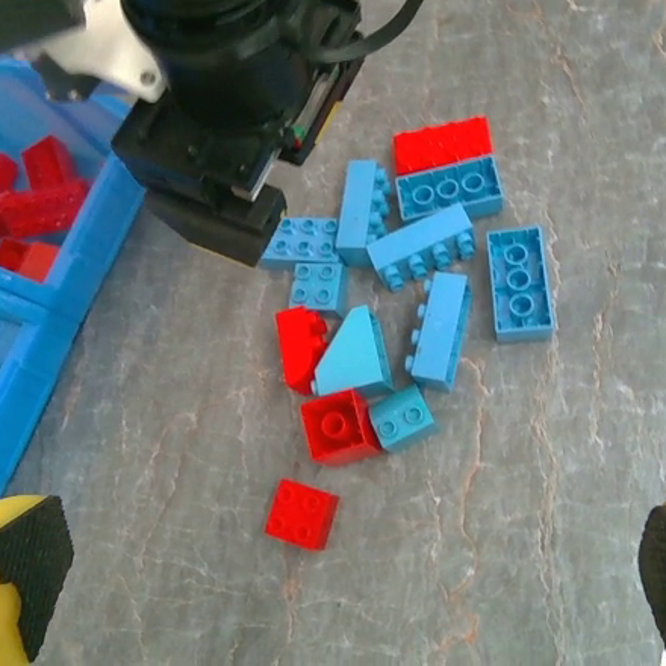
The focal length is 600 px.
Question: To tow the light blue brick seen at 468,182 closer to the centre of the photo, which side of it should the rope be tied to, left or right? Answer in JSON.
Answer: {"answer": "left"}

Question: Should a stitched panorama frame go on the left or right edge to reveal more space on the side of the gripper opposite the lego seen at 424,245? Answer in JSON.
Answer: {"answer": "left"}

